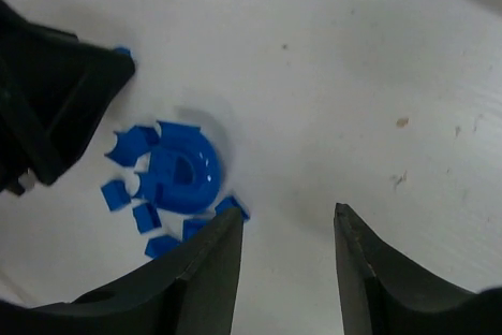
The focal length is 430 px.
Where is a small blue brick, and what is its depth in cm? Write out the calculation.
Location: (118, 199)
Edge pixels: (110, 181), (121, 208)
Apparent size = sqrt((121 - 110)**2 + (208 - 181)**2) = 29 px
Physical size ~ 1.7 cm
Depth = focal length * physical size / apparent size = 430 * 1.7 / 29 = 25.2 cm
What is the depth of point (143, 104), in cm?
24.0
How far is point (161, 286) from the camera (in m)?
0.080
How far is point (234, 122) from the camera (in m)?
0.223
